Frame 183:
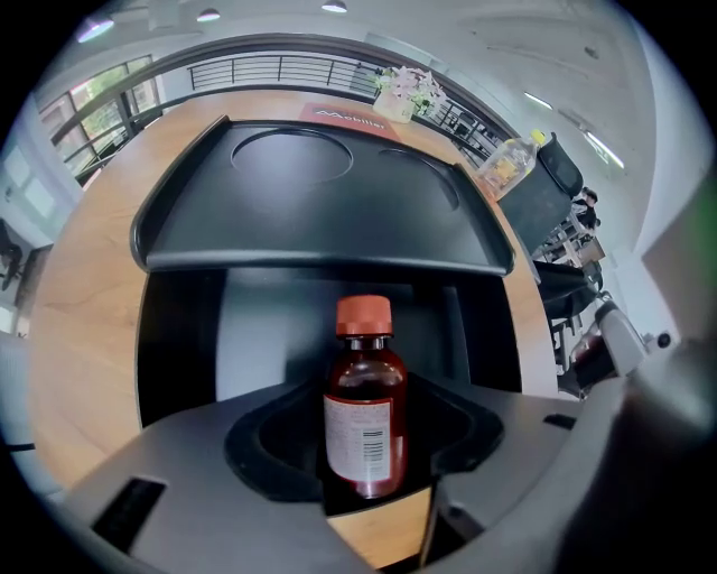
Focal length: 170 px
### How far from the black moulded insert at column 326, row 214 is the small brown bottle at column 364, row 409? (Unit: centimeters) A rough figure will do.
distance from the small brown bottle at column 364, row 409 to the black moulded insert at column 326, row 214 is roughly 10 cm

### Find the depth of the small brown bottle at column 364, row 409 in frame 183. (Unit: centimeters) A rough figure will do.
The small brown bottle at column 364, row 409 in frame 183 is at a depth of 7 cm.

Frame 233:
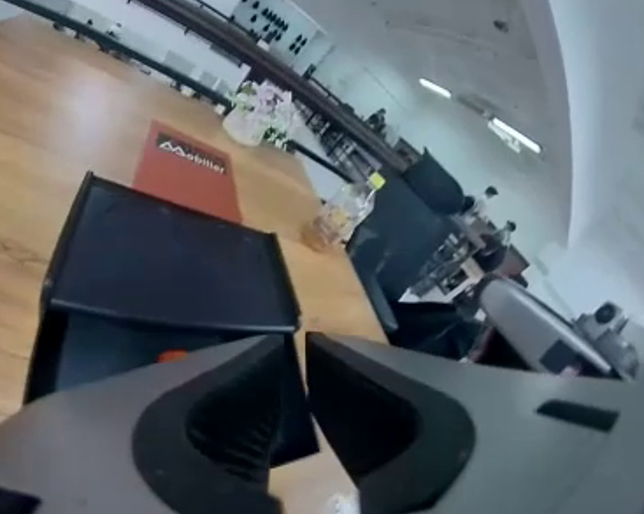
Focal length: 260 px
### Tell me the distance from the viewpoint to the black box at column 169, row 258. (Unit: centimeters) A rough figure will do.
The camera is separated from the black box at column 169, row 258 by 23 cm.

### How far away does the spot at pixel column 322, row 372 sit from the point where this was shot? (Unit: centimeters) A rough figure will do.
The spot at pixel column 322, row 372 sits 11 cm from the camera.

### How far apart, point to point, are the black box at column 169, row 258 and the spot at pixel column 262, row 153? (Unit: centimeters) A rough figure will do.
Measured in 3D, the distance from the black box at column 169, row 258 to the spot at pixel column 262, row 153 is 57 cm.

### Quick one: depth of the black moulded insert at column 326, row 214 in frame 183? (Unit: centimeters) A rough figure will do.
From the lens, the black moulded insert at column 326, row 214 in frame 183 is about 8 cm away.

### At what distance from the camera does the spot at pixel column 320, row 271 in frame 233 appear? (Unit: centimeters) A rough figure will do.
The spot at pixel column 320, row 271 in frame 233 lies at roughly 55 cm from the camera.

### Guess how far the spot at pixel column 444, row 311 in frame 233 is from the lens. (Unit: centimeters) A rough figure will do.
The depth of the spot at pixel column 444, row 311 in frame 233 is 72 cm.

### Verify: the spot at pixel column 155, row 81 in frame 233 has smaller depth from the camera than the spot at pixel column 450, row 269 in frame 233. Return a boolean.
True

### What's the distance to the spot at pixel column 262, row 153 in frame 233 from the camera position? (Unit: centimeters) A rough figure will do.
The spot at pixel column 262, row 153 in frame 233 appears at a camera distance of 71 cm.

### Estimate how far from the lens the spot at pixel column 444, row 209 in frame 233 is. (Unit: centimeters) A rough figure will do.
The spot at pixel column 444, row 209 in frame 233 sits 110 cm from the camera.

